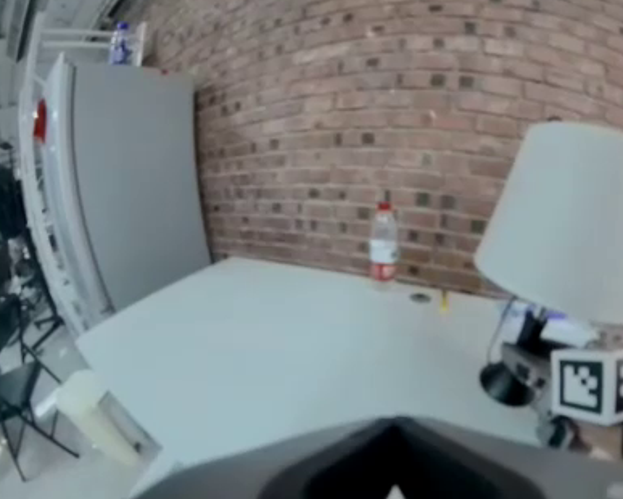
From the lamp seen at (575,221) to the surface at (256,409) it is 440 mm.
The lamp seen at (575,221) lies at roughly 122 mm from the camera.
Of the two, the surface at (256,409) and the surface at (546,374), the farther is the surface at (256,409).
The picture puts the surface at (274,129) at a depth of 897 mm.
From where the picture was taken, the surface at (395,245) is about 562 mm away.
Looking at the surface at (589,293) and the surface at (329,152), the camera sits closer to the surface at (589,293).
